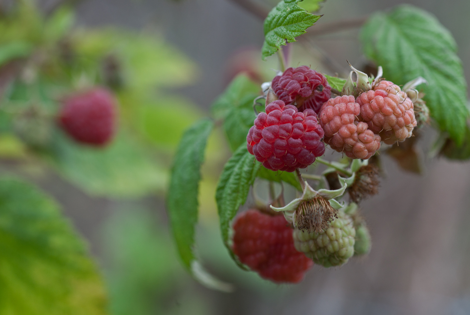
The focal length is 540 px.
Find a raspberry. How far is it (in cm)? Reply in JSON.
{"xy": [285, 137], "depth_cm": 11.2}
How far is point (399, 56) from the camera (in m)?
0.156
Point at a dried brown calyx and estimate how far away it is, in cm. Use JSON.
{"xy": [314, 215], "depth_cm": 11.6}
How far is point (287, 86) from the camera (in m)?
0.118
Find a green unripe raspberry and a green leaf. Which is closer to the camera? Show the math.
Green unripe raspberry: pixel (328, 242), depth: about 12.2 cm
Green leaf: pixel (189, 198), depth: about 14.9 cm
Depths: 12.2 < 14.9
Answer: green unripe raspberry
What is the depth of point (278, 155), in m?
0.112
